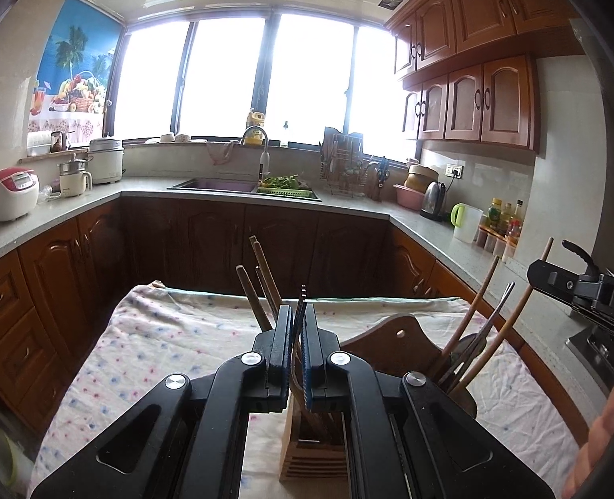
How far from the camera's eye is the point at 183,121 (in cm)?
158.1

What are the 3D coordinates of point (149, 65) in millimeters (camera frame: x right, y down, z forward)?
(-1288, -1548, 1304)

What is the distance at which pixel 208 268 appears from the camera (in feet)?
4.067

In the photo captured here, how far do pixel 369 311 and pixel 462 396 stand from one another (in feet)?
1.071

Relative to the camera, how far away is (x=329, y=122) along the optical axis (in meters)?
1.696

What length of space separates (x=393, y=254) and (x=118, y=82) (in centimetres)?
247.9

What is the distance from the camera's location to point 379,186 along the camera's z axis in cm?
151.7

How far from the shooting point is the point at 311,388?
0.216ft

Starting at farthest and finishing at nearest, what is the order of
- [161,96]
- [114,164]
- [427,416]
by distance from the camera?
1. [161,96]
2. [114,164]
3. [427,416]

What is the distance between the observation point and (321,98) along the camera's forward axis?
162.2 centimetres

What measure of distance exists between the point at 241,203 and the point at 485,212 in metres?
1.319

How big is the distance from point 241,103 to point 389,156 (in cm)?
123.3

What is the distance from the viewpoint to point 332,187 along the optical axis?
157.7cm

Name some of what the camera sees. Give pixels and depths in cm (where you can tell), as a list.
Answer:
- wooden utensil holder (313, 446): 12.4 cm
- fork (301, 306)
- cloth-covered table (165, 346): 30.5 cm

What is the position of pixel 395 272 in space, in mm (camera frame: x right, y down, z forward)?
(412, 105, 1099)

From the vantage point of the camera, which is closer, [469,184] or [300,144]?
[469,184]

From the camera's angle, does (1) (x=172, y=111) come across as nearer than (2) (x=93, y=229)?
No

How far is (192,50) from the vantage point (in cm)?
133.9
